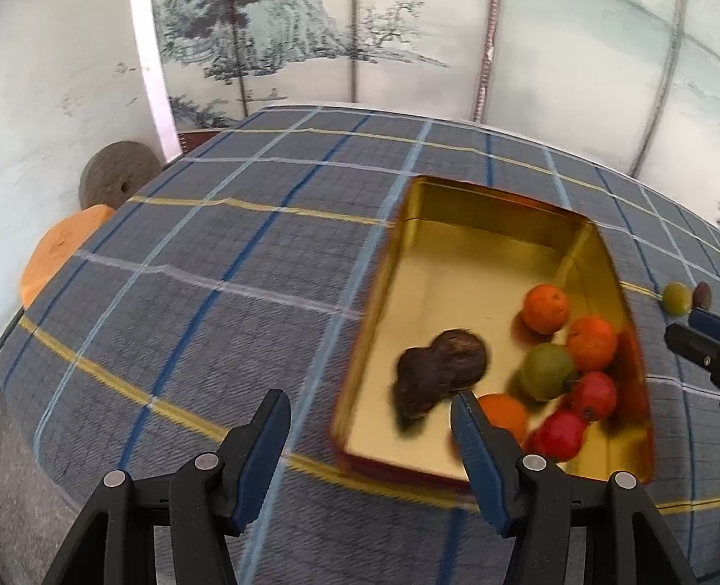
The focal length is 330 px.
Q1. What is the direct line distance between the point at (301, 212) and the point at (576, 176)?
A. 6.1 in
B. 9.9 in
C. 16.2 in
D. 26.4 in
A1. C. 16.2 in

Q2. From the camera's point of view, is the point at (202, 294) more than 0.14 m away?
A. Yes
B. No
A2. A. Yes

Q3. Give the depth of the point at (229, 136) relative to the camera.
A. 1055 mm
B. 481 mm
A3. B. 481 mm

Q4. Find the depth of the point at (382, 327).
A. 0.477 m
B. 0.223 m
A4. B. 0.223 m

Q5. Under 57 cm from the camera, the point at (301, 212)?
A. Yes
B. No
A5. A. Yes

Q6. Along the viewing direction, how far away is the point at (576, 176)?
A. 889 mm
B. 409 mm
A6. B. 409 mm

